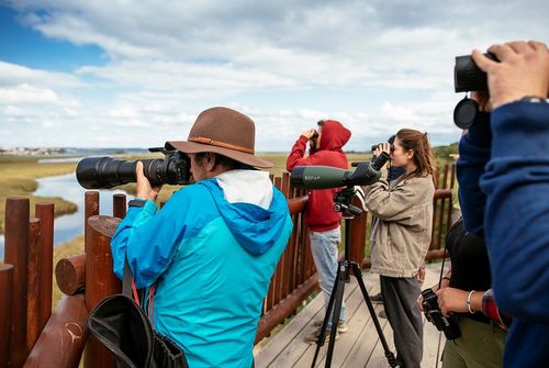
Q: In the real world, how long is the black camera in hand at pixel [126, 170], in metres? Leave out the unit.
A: 0.43
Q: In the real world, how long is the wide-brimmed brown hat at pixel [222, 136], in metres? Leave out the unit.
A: 0.38
